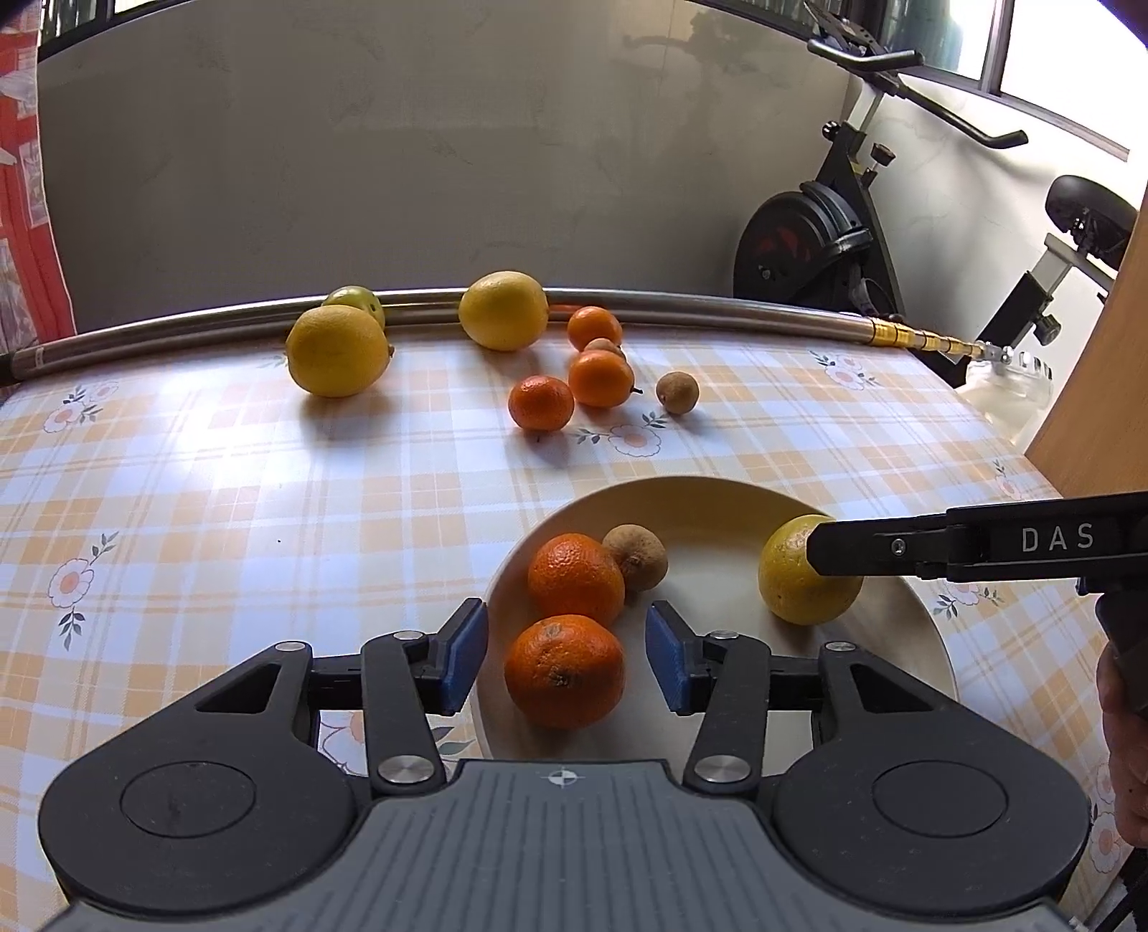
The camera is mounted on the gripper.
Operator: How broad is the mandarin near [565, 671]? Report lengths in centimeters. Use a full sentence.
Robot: Measured across, the mandarin near [565, 671] comes to 3.8 cm.
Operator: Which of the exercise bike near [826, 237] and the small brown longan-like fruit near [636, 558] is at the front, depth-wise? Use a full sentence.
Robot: Weighing the exercise bike near [826, 237] against the small brown longan-like fruit near [636, 558] for camera distance, the nearer is the small brown longan-like fruit.
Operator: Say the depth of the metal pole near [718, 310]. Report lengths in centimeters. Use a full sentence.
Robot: The camera sees the metal pole near [718, 310] at a depth of 43.7 cm.
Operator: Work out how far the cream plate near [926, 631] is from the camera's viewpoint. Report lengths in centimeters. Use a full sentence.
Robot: In camera coordinates, the cream plate near [926, 631] has a depth of 19.2 cm.
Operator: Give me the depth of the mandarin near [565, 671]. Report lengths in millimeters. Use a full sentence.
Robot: Measured from the camera, the mandarin near [565, 671] is 155 mm away.
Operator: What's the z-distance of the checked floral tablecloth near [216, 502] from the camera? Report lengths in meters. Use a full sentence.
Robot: The depth of the checked floral tablecloth near [216, 502] is 0.232 m.
